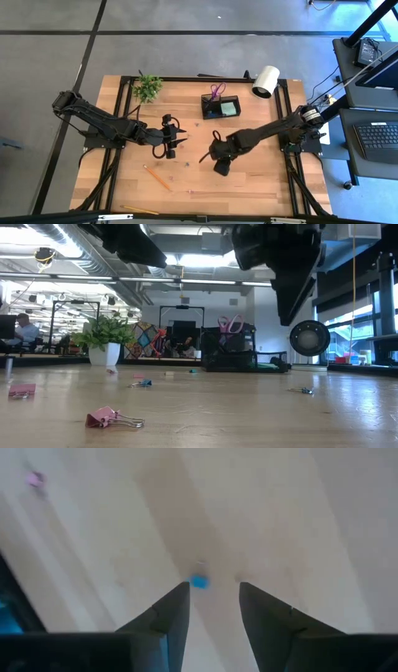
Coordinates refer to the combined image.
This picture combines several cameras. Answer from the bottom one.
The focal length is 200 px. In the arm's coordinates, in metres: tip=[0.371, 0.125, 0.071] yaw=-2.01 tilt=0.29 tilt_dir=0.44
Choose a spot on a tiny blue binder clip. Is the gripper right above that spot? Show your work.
Tiny blue binder clip: pixel (199, 581)
Going straight down, the gripper lands at: (229, 566)
Offset right in the picture: about -0.028 m
Offset up in the picture: about -0.016 m
Picture right, in the arm's axes = (cos(yaw), sin(yaw)) = (cos(-2.01), sin(-2.01)) = (-0.425, -0.905)
Picture up, in the arm's axes = (-sin(yaw), cos(yaw)) = (0.905, -0.425)
Move = offset right * picture right + offset up * picture up = -0.028 * (-0.425, -0.905) + (-0.016) * (0.905, -0.425) = (-0.003, 0.032) m
New position = tip + move = (0.371, 0.125) + (-0.003, 0.032) = (0.368, 0.157) m
Distance to move = sqrt((-0.003)^2 + 0.032^2) = 0.032 m
Lined up (within 0.02 m)? 0.032 >= 0.02, so no
